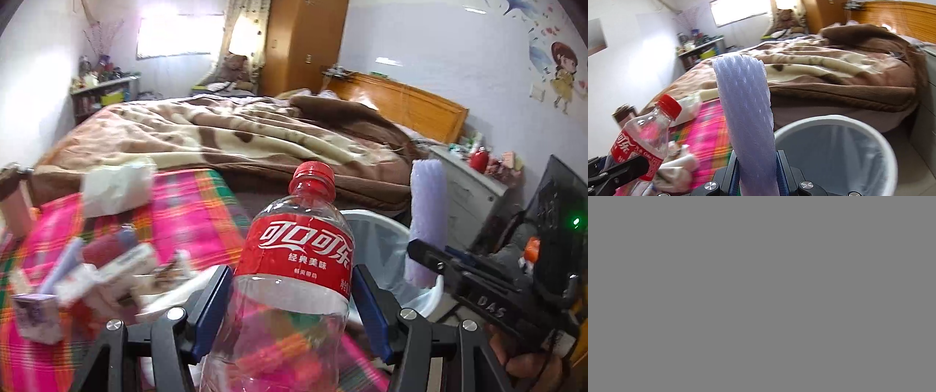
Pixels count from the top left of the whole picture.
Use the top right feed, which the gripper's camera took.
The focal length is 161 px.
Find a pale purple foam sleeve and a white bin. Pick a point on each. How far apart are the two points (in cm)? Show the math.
Pale purple foam sleeve: pixel (746, 125), depth ≈ 9.5 cm
White bin: pixel (886, 151), depth ≈ 18.7 cm
Difference across the image ≈ 22.1 cm
Depth difference = 18.7 - 9.5 = 9.2 cm
Total distance = sqrt(difference across the image^2 + depth difference^2) = sqrt(22.1^2 + 9.2^2) = 23.9 cm
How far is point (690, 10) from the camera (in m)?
2.23
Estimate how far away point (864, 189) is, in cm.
25.1
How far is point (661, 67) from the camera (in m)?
1.87
